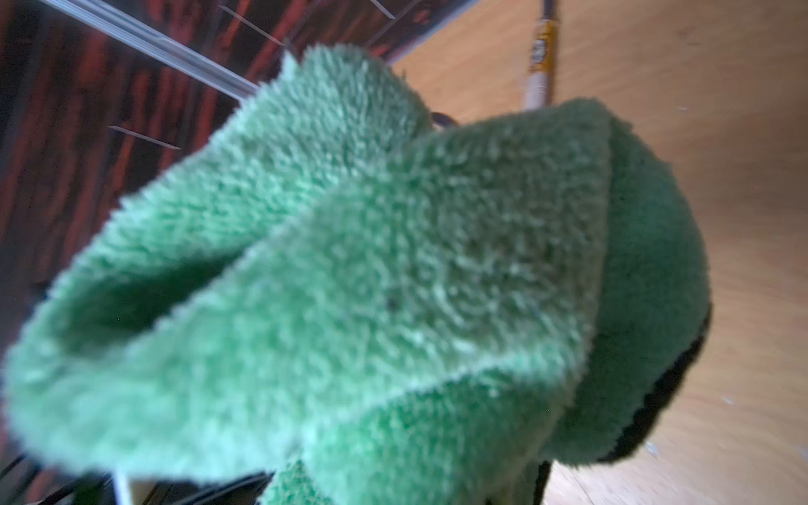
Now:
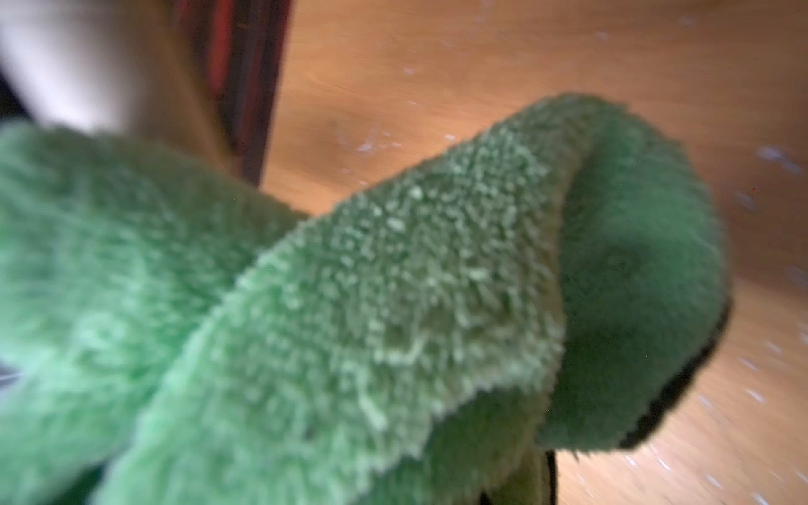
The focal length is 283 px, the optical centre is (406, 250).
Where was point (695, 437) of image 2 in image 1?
[556, 484]
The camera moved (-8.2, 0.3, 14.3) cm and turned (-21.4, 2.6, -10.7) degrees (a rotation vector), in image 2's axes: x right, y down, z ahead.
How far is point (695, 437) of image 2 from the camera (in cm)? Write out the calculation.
In image 1: (556, 484)
Lens distortion: small, but non-square pixels can throw off triangulation
Depth by eye ≈ 16.9 cm
